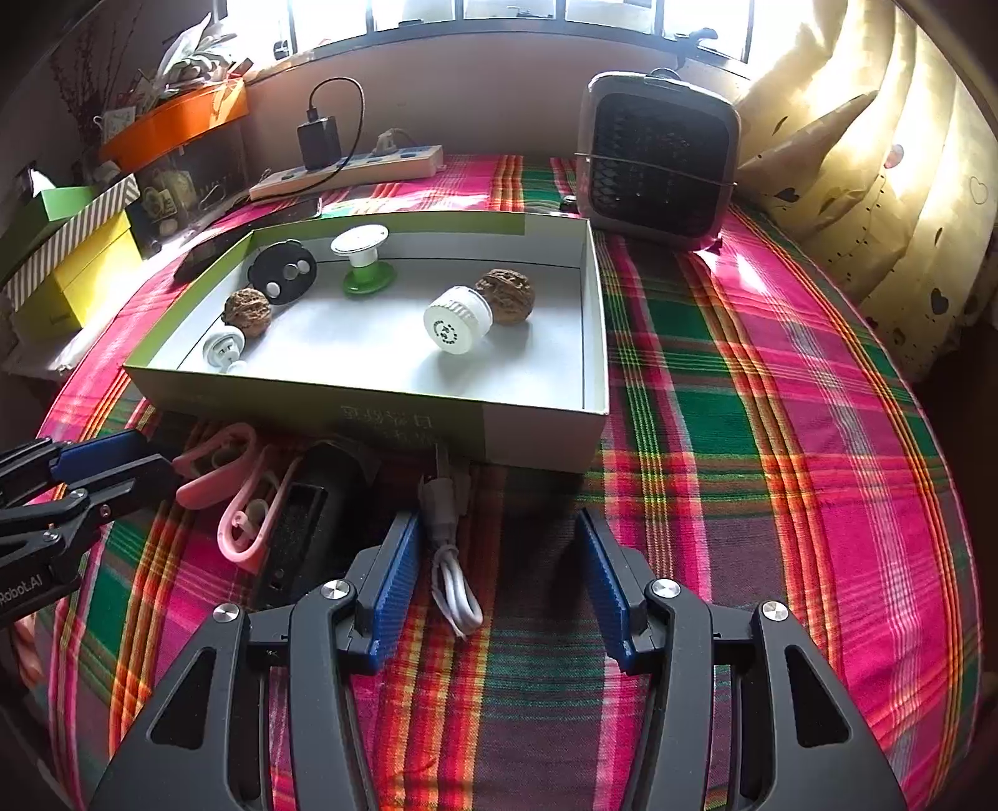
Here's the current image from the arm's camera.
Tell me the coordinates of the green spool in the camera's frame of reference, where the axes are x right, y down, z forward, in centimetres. (-7.6, -9.0, 20.1)
